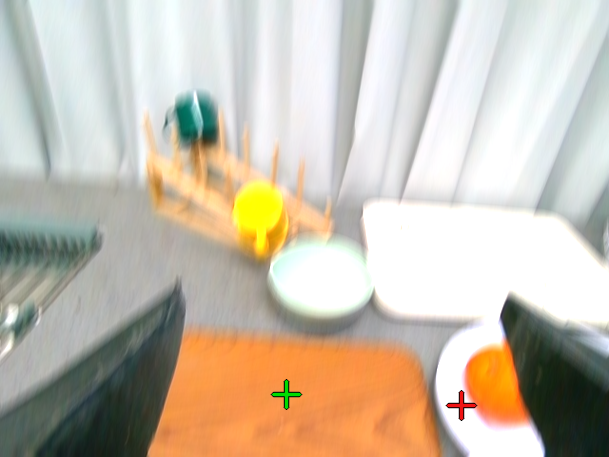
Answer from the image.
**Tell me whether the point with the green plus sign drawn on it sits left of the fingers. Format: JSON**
{"result": true}

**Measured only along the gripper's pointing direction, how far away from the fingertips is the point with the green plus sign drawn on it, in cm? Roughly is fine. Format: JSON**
{"result_cm": 18}

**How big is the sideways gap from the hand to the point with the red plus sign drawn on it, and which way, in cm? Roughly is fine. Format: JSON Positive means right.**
{"right_cm": 15}

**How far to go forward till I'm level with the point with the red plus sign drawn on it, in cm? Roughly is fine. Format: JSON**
{"result_cm": 16}

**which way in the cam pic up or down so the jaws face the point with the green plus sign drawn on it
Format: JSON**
{"result": "down"}

